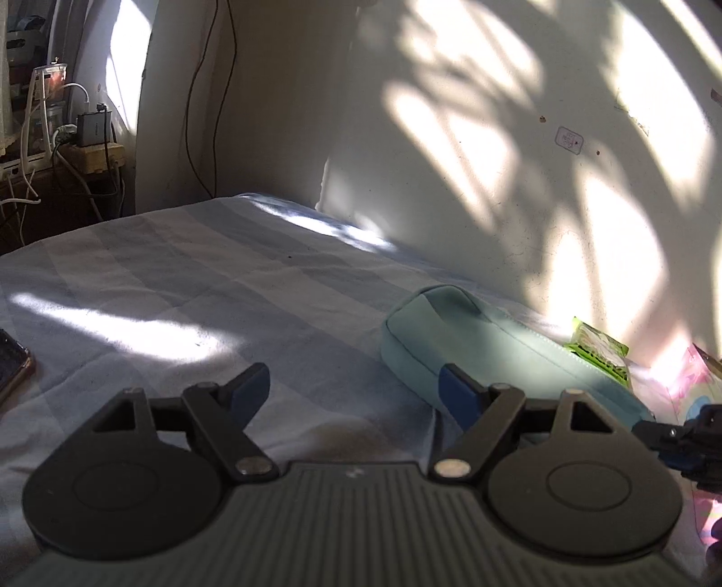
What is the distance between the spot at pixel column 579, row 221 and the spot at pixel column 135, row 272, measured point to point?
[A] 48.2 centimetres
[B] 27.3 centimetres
[A] 48.2 centimetres
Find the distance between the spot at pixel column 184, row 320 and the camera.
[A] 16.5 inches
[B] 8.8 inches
[B] 8.8 inches
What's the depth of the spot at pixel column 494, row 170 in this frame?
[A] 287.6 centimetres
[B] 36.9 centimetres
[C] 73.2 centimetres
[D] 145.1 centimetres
[B] 36.9 centimetres
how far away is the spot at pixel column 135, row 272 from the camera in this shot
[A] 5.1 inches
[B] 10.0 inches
[B] 10.0 inches
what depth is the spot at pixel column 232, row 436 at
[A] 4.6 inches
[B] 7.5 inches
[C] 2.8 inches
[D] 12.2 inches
[C] 2.8 inches
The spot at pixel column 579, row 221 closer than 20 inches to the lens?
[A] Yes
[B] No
[A] Yes
